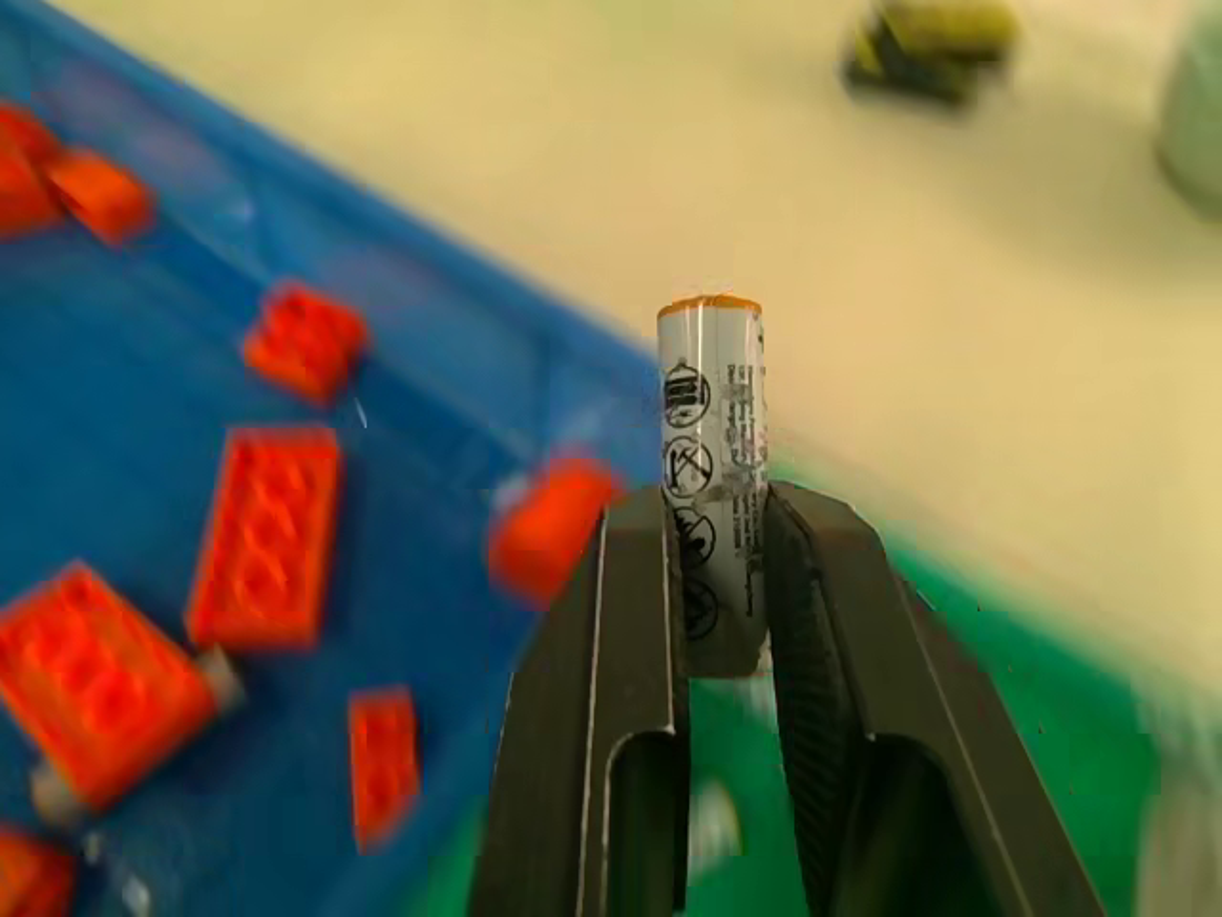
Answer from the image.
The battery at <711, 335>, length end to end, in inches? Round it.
Roughly 2 in.

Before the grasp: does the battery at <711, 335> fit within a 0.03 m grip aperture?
Yes.

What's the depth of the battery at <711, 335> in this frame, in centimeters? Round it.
Roughly 9 cm.

